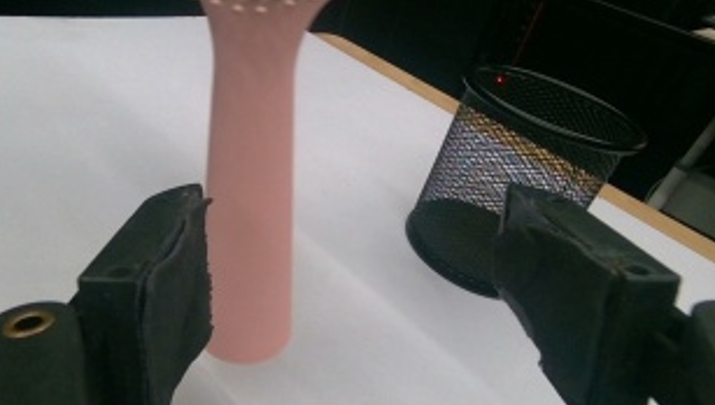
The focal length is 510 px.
> What depth would a depth sensor at the camera report for the brush handle seen at (250, 196)? Tell me briefly.
Approximately 5.2 inches.
> What depth would a depth sensor at the camera report for the point at (501, 47)? Tell me briefly.
Approximately 73.8 inches.
> What depth would a depth sensor at the camera report for the point at (3, 50)? Tell me briefly.
Approximately 13.0 inches.
> What depth would a depth sensor at the camera report for the point at (136, 371)? Tell me briefly.
Approximately 2.5 inches.
